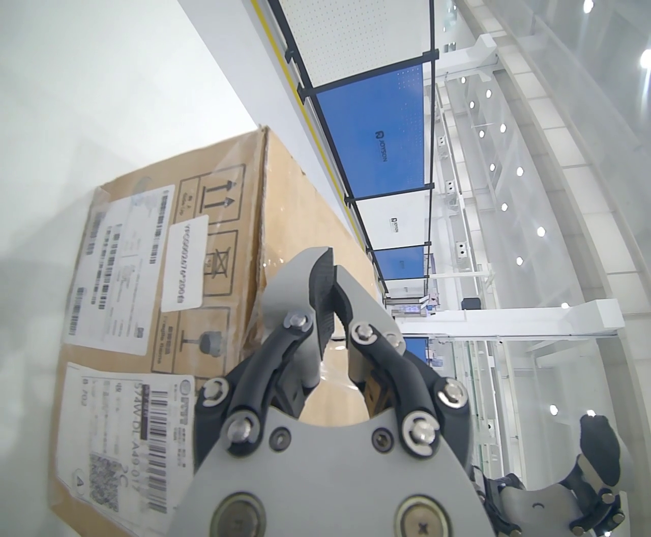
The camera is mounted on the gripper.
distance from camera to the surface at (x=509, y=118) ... 511 cm
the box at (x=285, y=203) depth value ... 15 cm
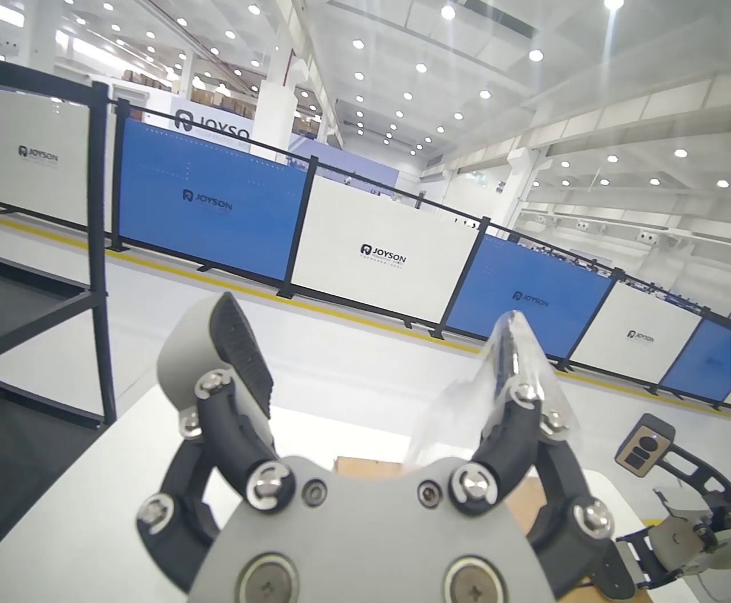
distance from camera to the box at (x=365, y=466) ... 29 cm
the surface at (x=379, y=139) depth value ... 583 cm
